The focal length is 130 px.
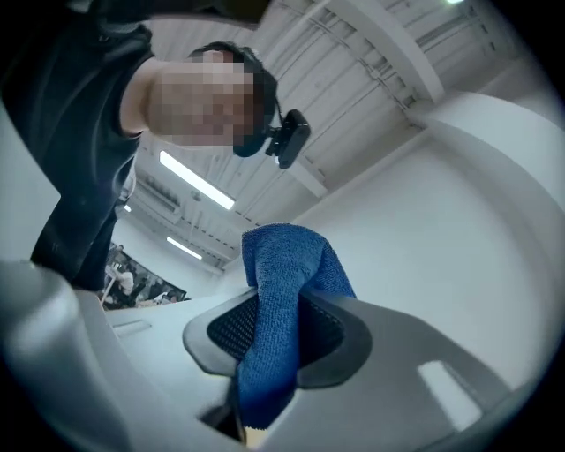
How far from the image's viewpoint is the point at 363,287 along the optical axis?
29.22 inches

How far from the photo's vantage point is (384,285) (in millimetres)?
636

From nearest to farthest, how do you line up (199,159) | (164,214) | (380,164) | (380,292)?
1. (380,292)
2. (380,164)
3. (199,159)
4. (164,214)

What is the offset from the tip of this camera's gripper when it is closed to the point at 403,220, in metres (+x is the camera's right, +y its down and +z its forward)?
(0.825, -0.072, 0.613)

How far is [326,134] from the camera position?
133.3 centimetres

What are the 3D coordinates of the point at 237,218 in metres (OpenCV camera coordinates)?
(-0.840, -0.087, 2.451)

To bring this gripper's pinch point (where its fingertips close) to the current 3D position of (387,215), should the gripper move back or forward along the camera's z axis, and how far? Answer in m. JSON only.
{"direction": "forward", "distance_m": 0.730}

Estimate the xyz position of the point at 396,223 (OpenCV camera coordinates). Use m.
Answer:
(0.789, 0.005, 0.751)

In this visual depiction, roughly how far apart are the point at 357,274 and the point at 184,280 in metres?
4.636

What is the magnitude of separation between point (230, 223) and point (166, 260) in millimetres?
3059

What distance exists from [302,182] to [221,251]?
2963 millimetres

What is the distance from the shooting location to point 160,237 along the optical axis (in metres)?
3.257

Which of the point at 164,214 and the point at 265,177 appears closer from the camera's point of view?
the point at 265,177

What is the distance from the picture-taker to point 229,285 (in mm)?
2862

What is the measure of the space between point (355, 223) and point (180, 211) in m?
3.689

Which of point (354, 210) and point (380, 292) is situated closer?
point (380, 292)

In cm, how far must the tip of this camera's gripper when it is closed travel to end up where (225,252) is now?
376.4

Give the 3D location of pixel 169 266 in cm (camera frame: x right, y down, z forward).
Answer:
(-346.6, 133.3, 329.0)

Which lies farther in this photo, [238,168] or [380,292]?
[238,168]

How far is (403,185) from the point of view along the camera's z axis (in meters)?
0.803

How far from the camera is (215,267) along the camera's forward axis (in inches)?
152.43

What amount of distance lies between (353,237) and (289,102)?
1543mm

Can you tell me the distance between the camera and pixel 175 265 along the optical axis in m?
3.408

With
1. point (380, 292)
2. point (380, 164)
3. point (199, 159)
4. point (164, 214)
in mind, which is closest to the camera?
point (380, 292)

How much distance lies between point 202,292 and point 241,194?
355.2 centimetres

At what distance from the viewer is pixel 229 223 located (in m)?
2.303

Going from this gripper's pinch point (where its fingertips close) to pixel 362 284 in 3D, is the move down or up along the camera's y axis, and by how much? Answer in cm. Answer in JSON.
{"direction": "down", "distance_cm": 35.5}
